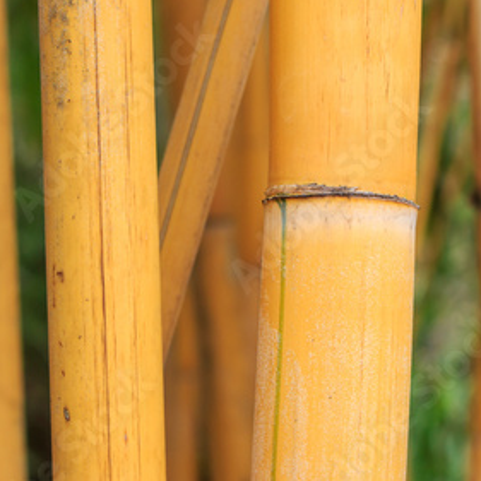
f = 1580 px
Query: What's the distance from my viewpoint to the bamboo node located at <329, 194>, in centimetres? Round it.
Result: It's 56 centimetres away.
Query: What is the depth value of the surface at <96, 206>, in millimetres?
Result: 575 millimetres or so.
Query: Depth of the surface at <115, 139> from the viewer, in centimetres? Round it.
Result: 58 centimetres.
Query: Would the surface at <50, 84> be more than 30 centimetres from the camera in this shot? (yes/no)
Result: yes
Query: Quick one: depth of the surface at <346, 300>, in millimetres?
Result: Depth: 565 millimetres.
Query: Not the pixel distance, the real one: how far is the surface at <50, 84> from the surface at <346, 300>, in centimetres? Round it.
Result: 13 centimetres
